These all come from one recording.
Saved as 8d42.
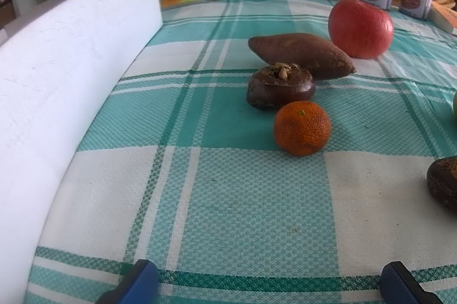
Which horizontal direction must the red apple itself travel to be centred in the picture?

left

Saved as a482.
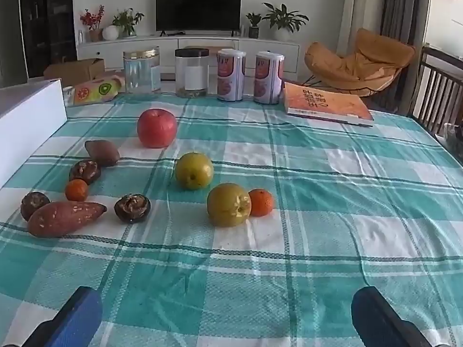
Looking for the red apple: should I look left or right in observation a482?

left

